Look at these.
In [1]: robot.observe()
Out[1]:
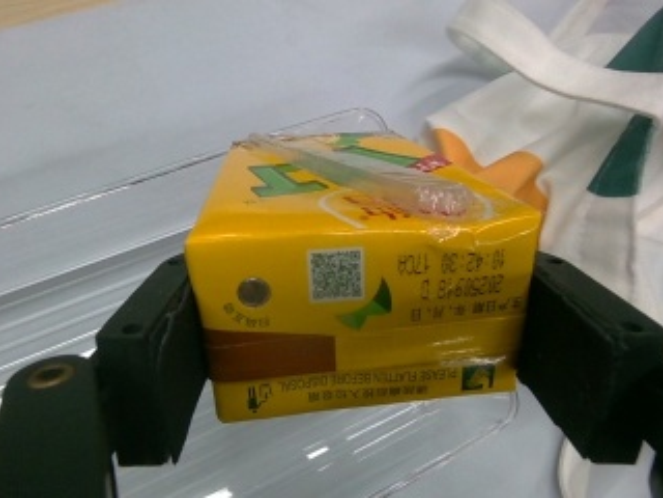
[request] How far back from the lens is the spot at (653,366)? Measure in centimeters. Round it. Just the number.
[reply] 7
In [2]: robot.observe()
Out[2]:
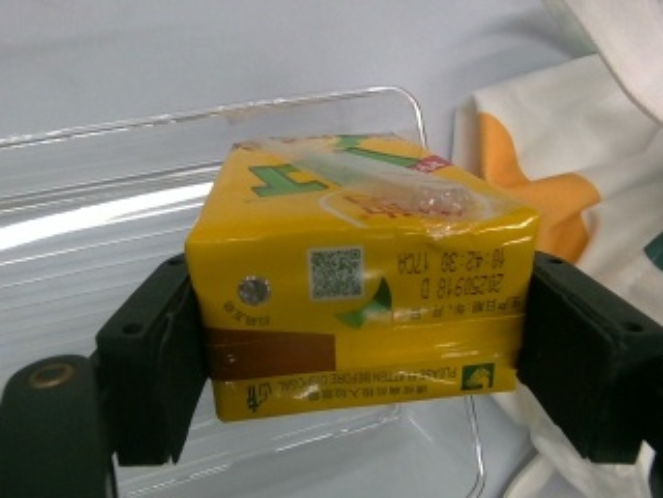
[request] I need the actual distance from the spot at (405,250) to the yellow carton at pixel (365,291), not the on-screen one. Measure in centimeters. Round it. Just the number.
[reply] 1
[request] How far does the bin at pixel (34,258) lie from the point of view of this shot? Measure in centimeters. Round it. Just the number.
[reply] 20
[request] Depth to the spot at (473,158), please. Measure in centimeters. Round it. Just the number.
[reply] 24
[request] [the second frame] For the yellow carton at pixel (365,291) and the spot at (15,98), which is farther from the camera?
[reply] spot at (15,98)
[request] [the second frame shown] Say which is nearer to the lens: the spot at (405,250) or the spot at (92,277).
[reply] spot at (405,250)
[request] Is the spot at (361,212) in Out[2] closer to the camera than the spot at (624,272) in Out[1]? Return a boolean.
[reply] true
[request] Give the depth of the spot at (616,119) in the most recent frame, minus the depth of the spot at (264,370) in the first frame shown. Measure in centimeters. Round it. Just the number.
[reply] 16
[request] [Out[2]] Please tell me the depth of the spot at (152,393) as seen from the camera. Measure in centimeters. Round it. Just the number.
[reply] 7
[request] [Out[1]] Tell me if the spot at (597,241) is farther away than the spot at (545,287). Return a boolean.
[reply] true
